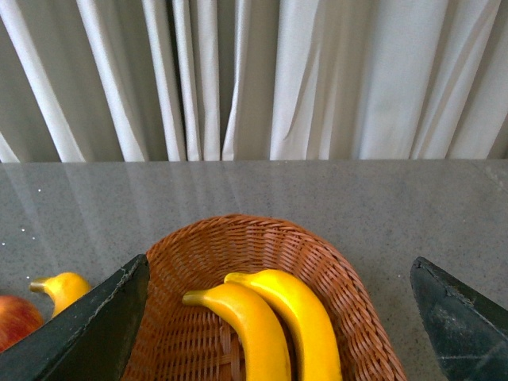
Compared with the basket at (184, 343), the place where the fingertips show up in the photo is higher.
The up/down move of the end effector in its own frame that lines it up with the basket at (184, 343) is 21.7 cm down.
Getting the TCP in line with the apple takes 22.2 cm to the left and 17.1 cm down.
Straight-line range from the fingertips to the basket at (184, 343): 26.1 cm.
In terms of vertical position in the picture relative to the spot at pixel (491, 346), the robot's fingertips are further up.
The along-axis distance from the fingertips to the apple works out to 11.5 cm.
